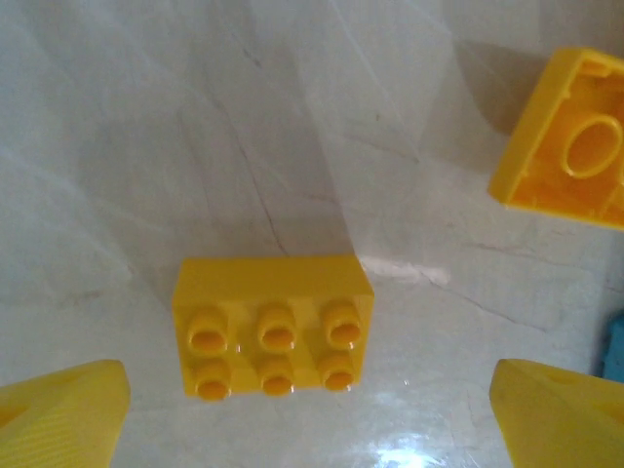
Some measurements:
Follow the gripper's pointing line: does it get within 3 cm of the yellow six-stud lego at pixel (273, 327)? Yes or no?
yes
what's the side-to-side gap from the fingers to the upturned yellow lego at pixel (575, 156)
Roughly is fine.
6 cm to the right
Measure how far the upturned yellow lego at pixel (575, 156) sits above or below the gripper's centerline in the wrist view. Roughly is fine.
5 cm up
